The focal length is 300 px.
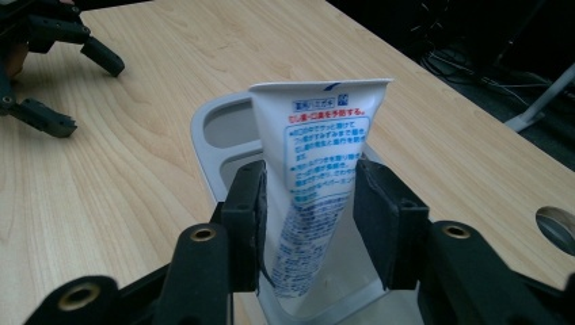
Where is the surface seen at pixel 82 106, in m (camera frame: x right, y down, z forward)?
(-0.206, -0.056, 0.294)

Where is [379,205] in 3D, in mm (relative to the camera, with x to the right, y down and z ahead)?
(25, 12, 79)

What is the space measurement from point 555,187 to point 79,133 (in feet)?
1.542

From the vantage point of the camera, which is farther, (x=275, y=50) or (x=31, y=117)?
(x=275, y=50)

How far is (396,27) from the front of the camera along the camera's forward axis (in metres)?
1.420

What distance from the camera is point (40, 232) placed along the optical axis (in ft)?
0.699

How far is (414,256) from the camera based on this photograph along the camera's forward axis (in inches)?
2.90

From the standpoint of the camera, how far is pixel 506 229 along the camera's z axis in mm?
260

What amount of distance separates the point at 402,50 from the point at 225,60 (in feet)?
4.842

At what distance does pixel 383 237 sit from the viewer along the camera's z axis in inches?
3.06

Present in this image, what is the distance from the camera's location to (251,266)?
0.073 metres

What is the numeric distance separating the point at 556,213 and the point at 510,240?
0.239 ft

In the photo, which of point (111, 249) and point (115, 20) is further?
point (115, 20)

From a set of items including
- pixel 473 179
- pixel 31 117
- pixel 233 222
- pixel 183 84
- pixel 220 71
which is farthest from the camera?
pixel 220 71

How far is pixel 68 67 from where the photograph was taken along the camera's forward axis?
0.329 metres

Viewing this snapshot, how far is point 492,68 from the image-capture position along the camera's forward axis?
5.406 ft

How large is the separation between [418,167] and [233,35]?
294 mm
